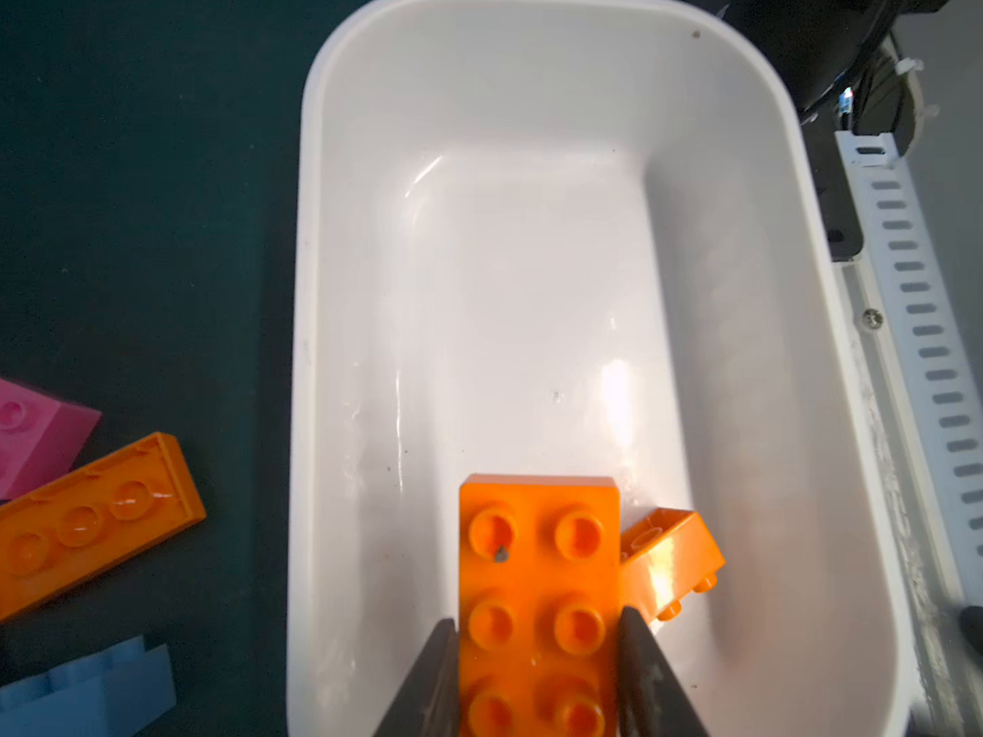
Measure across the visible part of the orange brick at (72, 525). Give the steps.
Physical size ~ 3.2 cm
Edge pixels: (51, 482), (96, 575)
Apparent size = sqrt((96 - 51)**2 + (575 - 482)**2) = 103 px
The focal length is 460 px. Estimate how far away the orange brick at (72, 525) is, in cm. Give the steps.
Depth = focal length * physical size / apparent size = 460 * 3.2 / 103 = 14.3 cm
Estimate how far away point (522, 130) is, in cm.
19.5
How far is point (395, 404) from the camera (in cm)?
17.6
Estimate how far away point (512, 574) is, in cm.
8.1
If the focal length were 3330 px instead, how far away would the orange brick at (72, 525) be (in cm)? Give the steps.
Depth = focal length * physical size / apparent size = 3330 * 3.2 / 103 = 103.5 cm
